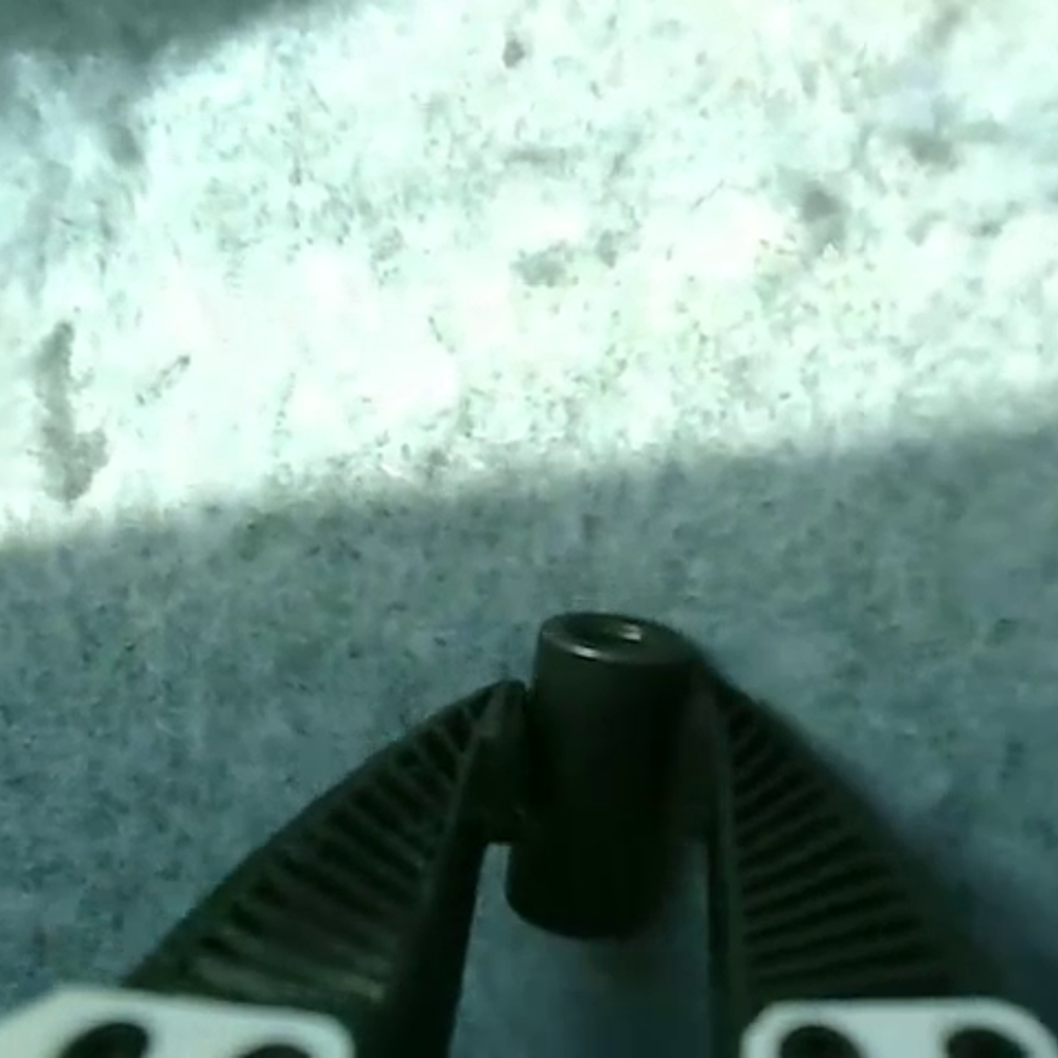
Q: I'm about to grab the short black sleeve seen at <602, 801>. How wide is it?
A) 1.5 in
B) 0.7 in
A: B) 0.7 in
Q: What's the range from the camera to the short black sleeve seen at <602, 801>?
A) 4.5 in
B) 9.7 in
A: A) 4.5 in
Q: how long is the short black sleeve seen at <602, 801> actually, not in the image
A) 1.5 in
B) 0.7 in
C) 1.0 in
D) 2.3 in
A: A) 1.5 in
